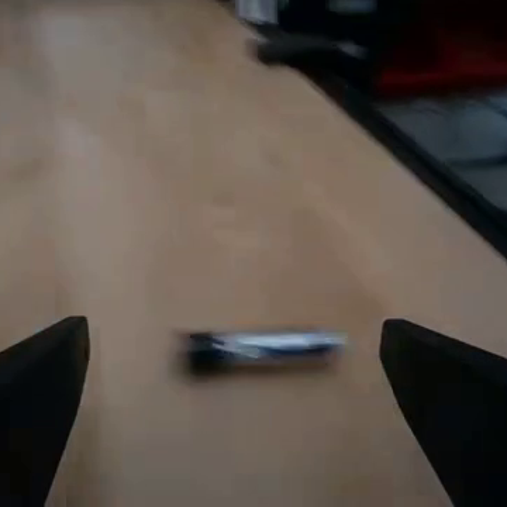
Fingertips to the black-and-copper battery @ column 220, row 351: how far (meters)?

approx. 0.02 m

